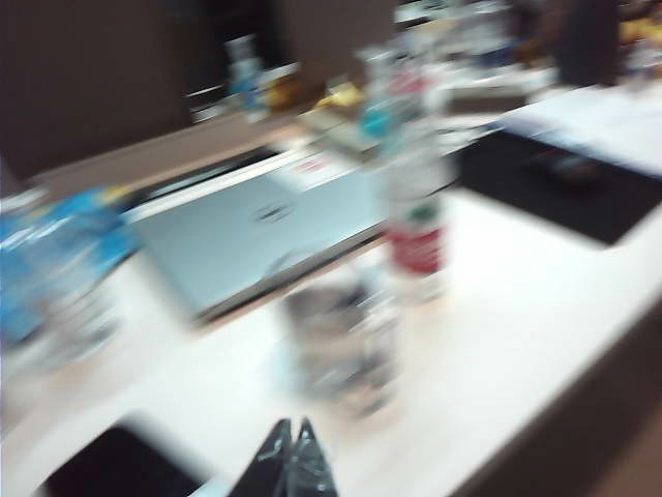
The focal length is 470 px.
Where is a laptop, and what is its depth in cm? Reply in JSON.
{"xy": [223, 243], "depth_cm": 54.5}
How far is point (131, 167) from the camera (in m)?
0.746
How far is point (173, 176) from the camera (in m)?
0.772
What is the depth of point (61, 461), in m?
0.359
